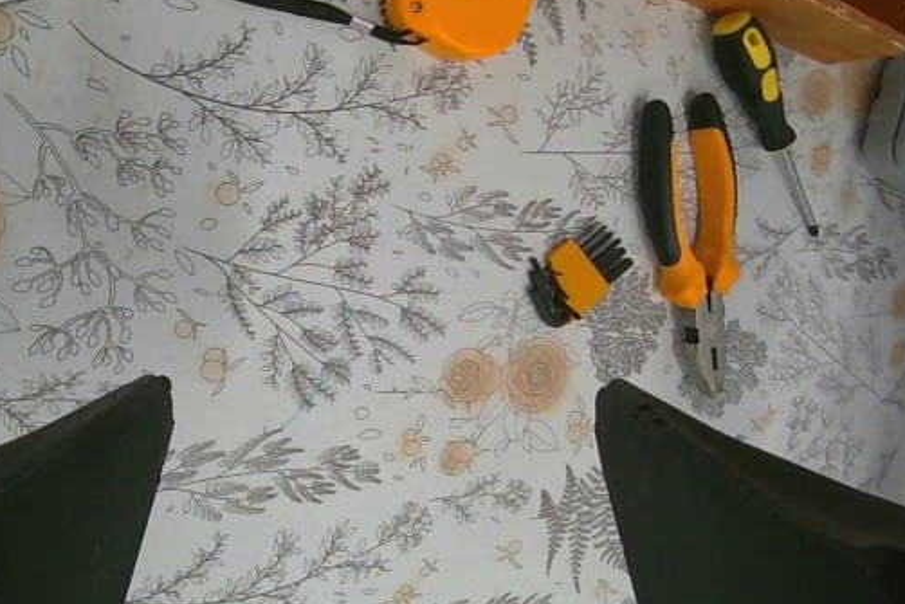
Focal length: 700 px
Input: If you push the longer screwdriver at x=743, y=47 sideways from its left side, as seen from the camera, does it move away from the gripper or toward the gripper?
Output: away from the gripper
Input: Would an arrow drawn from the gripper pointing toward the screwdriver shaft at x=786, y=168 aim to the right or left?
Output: right
